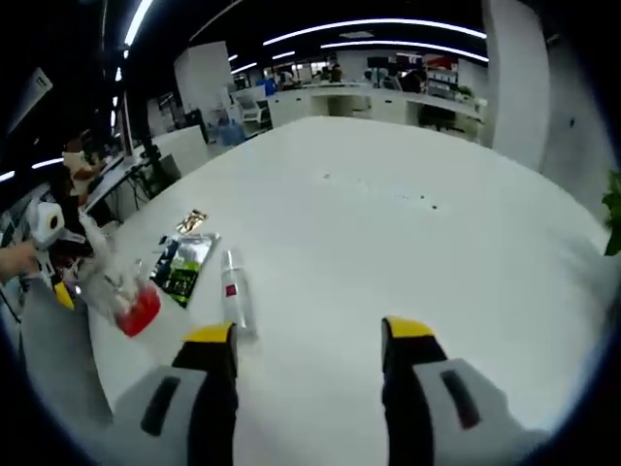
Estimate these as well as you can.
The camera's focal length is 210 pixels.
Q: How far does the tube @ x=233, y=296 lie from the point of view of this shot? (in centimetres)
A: 19.9 cm
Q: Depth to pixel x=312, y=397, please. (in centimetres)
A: 13.9 cm
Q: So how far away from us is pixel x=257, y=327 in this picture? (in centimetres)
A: 19.9 cm
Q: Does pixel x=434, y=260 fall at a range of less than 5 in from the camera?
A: No
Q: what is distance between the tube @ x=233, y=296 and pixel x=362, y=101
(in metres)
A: 4.358 m
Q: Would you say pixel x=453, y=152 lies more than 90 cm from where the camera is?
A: No
